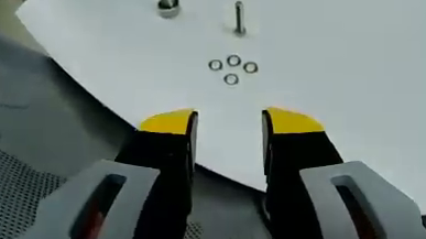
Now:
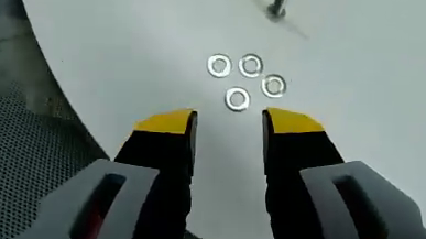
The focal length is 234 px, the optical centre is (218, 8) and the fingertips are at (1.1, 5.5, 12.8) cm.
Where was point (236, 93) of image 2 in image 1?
[228, 76]
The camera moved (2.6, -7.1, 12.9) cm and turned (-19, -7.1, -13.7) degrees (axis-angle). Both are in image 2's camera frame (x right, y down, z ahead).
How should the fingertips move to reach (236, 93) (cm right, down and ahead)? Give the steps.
In image 1: (228, 76)
Lens distortion: small
Without the rotation = (228, 76) rotated by (19, 7.1, 13.7) degrees = (249, 1)
Parallax in y = 1 - 93 = -92 px
Pixels from centre = 1 - 8 = -7 px
Depth = (focal length · move down - pixels from centre · move ahead) / parallax = (234 · (-7.1) - (-7) · 12.9) / (-92) = (-1661.4 - (-90.3)) / (-92) = -1571.1 / (-92) = 17.1 cm
Right of the camera ≈ 1.4 cm
Down from the camera ≈ 6.5 cm
From the fingertips = (right, down, depth) - fingertips = (1.4, 6.5, 17.1) - (1.1, 5.5, 12.8) = (0.3, 1.0, 4.3) cm
If I closed now, would that point be between the fingertips? no
